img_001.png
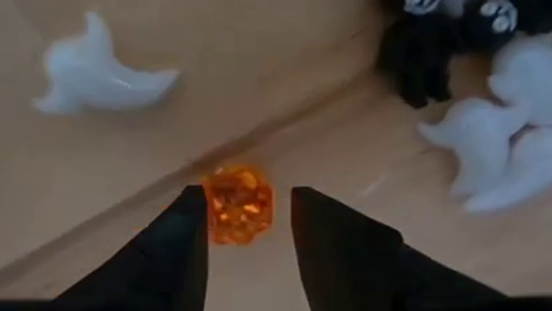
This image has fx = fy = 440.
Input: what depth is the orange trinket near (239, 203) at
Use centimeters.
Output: 12.1
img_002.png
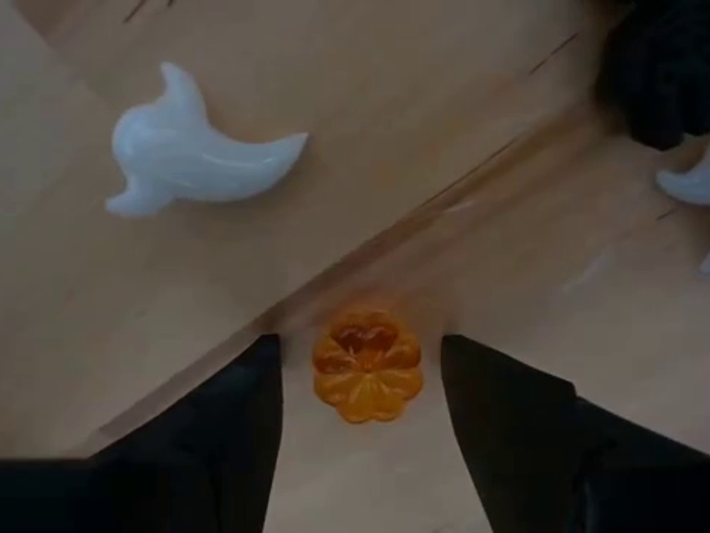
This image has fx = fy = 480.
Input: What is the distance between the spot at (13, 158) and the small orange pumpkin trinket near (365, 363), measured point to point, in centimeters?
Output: 7.7
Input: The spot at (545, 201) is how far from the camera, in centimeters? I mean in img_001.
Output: 15.3
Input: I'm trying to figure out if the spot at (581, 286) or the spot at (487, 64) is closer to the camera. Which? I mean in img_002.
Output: spot at (487, 64)
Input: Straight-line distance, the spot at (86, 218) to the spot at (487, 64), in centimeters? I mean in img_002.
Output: 7.9
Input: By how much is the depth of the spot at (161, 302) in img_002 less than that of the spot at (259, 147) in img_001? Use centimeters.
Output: 2.7
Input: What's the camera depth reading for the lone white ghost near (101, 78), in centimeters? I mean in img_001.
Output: 10.5
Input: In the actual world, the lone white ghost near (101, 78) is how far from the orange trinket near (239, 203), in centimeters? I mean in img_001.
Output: 4.9
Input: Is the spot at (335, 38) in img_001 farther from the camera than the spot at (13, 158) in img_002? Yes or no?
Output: Yes
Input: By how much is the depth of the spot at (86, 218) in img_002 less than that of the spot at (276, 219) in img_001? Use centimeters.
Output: 4.8
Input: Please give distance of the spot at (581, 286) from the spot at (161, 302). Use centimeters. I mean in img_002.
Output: 9.0
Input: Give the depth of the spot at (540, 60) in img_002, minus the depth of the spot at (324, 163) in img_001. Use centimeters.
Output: -4.8
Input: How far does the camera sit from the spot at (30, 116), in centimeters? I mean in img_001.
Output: 10.9
